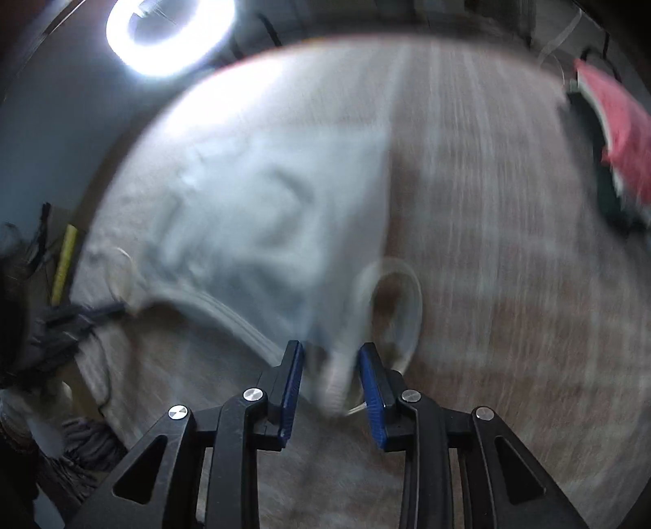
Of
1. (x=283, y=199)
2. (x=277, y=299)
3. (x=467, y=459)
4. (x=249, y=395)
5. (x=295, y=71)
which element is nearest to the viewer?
(x=467, y=459)

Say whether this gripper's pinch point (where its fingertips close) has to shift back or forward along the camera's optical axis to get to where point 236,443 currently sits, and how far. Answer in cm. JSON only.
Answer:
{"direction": "back", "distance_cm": 7.4}

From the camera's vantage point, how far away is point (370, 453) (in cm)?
10.5

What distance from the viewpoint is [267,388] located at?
8.2 centimetres

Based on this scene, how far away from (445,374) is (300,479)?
0.322 feet

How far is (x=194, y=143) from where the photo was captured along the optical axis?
233mm

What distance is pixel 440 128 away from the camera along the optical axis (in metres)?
0.149

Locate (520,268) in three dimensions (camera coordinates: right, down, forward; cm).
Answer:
(10.8, -0.8, 11.0)

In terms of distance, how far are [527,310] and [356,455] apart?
0.119 metres

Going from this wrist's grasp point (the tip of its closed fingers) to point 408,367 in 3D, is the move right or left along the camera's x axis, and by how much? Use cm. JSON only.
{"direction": "right", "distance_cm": 3.8}

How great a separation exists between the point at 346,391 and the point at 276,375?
0.119ft

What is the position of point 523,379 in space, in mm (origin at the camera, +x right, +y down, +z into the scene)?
(102, 51, 94)

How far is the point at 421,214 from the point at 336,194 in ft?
0.175

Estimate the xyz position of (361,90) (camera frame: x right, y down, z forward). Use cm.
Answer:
(3.1, -18.0, 18.1)

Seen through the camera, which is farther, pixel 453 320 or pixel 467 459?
pixel 453 320

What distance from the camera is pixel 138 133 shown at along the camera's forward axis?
384 mm

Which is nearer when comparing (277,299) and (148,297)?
(277,299)

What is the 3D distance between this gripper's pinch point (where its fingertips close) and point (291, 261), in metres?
0.055

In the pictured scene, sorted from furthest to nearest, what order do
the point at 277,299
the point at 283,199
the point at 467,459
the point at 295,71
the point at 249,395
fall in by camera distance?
the point at 295,71 > the point at 283,199 > the point at 277,299 > the point at 249,395 > the point at 467,459

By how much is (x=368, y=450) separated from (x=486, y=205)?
15.4 centimetres

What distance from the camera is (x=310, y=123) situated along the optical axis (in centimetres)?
18.1

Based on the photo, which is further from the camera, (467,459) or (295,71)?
(295,71)

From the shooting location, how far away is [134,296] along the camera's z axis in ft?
0.584

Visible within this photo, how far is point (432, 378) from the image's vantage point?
109mm

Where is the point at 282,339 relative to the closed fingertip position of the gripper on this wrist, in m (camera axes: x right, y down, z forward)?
(-0.026, -0.006, 0.003)

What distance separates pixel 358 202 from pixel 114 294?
25.3cm

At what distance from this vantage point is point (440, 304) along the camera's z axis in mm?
118
